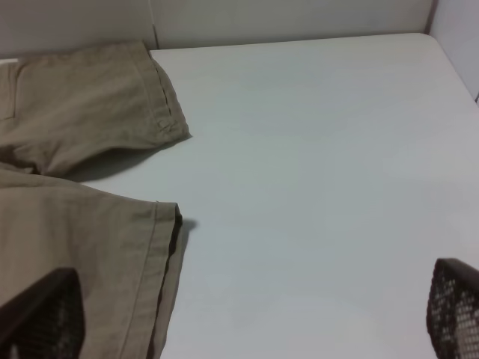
What lateral correction lines the TCP up with the legs at (82, 258) (inches)? Use signs: + is right. -5.8
